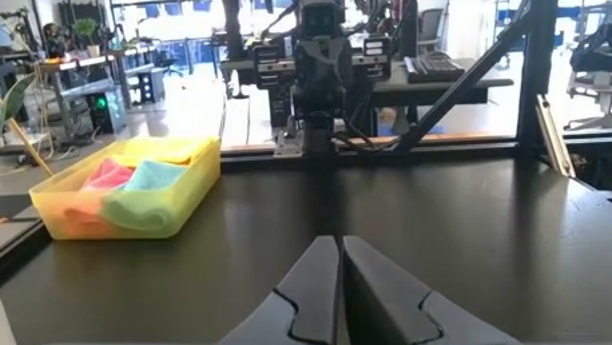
Taking depth into account, the spot at pixel (581, 266) and the spot at pixel (342, 60) are 14 inches apart.
The distance from the camera to the spot at pixel (63, 59) comes out to 150 inches.
The spot at pixel (342, 60) sits 22 inches from the camera.
Looking through the camera, the spot at pixel (267, 150) is about 29 inches away.
